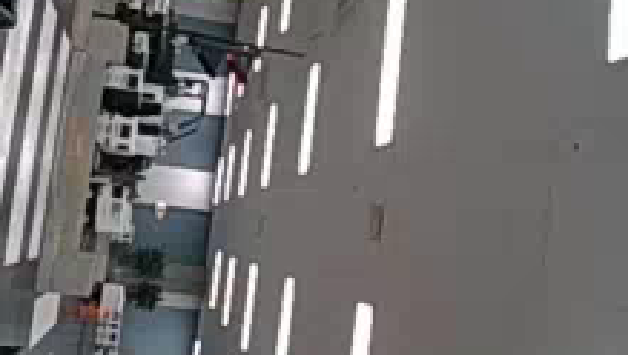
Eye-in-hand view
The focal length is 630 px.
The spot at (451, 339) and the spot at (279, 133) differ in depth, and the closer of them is the spot at (451, 339).
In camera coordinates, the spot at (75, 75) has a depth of 6.59 m.
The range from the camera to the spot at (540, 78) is 2.87 m.
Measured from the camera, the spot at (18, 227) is 4.99 m away.
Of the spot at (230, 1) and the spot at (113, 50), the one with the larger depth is the spot at (230, 1).
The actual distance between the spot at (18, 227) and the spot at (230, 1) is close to 8.38 m.
